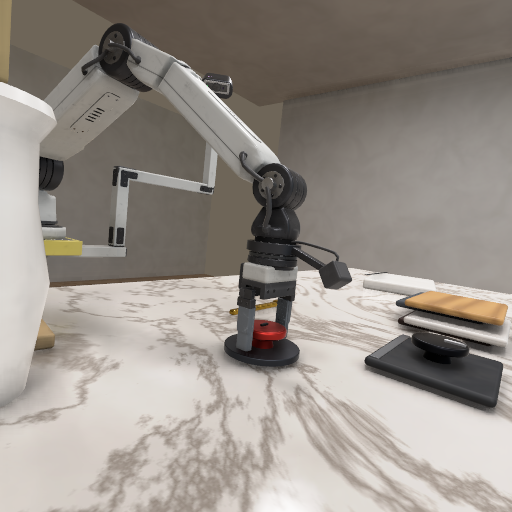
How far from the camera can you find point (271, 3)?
9.308 feet

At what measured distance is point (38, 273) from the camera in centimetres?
27.4

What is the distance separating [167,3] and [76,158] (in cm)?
272.1

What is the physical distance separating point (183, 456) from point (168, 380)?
0.375ft

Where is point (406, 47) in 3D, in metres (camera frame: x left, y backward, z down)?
(-1.480, -3.264, -2.050)

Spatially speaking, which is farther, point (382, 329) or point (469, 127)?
point (469, 127)

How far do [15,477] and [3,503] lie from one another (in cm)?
1.9

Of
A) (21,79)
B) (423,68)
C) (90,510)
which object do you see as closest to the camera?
(90,510)

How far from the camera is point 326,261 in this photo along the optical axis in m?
4.479

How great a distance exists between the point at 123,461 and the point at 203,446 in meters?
0.055

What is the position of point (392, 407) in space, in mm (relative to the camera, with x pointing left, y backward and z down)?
(-137, -333, 152)

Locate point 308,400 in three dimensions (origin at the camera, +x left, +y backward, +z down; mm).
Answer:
(-52, -329, 143)

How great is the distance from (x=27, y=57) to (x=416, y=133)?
4.882 m

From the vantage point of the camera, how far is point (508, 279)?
3254 mm

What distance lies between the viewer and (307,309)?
0.723 meters

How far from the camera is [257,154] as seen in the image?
398 mm

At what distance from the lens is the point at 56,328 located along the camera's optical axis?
0.451 metres

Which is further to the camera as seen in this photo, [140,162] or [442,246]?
[140,162]

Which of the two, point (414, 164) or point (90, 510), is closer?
point (90, 510)

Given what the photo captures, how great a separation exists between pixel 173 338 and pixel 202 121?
29.4 cm

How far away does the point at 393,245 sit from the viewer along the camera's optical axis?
3934 mm

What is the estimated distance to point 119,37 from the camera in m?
0.493

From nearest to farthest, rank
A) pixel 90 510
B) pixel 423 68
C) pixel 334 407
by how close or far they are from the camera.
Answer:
pixel 90 510 < pixel 334 407 < pixel 423 68
